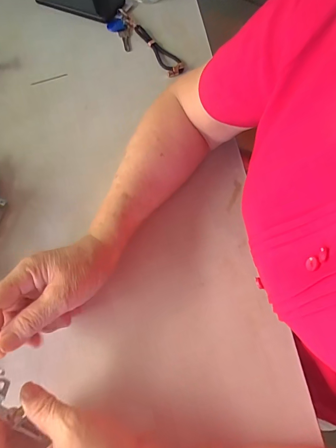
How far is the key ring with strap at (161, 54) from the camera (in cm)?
56.0
